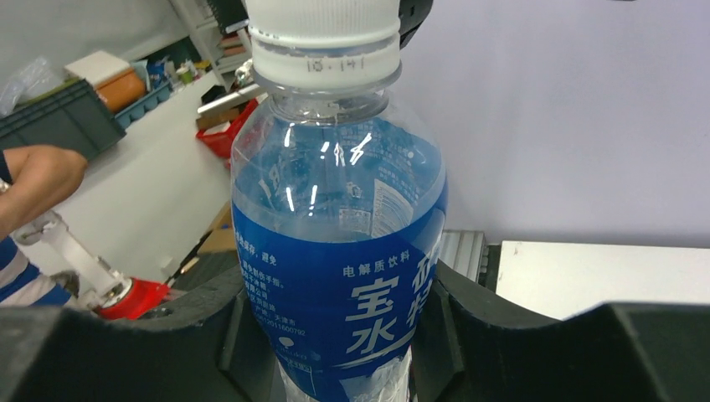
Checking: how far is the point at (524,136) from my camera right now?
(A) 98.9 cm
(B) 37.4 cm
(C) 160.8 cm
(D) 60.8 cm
(D)
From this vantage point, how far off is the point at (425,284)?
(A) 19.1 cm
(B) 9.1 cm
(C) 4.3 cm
(B)
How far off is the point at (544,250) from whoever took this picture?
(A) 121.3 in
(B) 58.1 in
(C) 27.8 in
(C)
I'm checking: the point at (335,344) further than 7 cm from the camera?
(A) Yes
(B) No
(A)
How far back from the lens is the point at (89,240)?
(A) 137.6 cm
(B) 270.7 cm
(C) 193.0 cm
(C)
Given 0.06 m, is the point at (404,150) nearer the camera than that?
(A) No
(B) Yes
(A)
